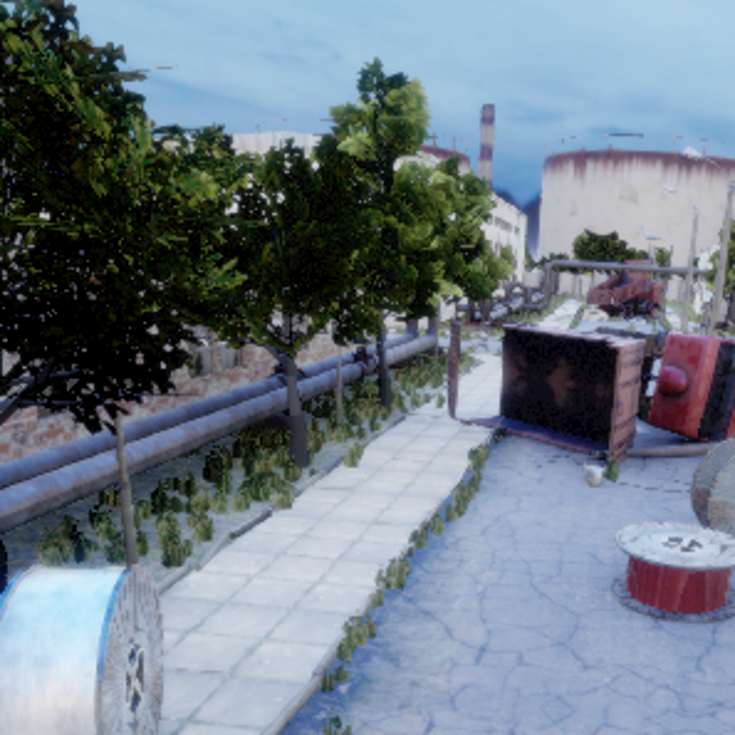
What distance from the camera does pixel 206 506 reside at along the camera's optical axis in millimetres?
16030

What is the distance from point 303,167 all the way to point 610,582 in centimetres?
1067

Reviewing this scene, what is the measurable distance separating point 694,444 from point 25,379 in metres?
18.4

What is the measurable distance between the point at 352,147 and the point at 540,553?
1475 centimetres

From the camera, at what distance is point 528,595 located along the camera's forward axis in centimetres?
1165

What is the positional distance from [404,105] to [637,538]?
1705 centimetres

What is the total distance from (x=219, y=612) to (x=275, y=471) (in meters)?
7.76

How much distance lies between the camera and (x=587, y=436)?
2251cm

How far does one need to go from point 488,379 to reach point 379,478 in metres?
17.1

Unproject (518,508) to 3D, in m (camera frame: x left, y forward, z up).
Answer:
(-3.16, 16.14, -2.95)

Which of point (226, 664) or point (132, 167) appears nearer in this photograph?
point (132, 167)

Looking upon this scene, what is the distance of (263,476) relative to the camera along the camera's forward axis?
17.4 meters

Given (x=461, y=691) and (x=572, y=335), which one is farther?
(x=572, y=335)

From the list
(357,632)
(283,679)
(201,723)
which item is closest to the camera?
(201,723)

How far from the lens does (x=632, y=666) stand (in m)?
9.27

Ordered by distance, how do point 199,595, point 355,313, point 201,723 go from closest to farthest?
point 201,723, point 199,595, point 355,313

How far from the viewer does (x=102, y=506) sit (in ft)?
53.8

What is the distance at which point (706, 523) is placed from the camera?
551 inches

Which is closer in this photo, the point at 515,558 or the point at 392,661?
the point at 392,661

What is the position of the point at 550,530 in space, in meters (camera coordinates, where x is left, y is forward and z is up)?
(-3.53, 14.69, -3.14)

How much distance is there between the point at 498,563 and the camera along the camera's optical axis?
13.0m

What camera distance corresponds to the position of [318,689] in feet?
29.7

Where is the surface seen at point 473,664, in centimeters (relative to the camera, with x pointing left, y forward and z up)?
(-132, 953, -376)
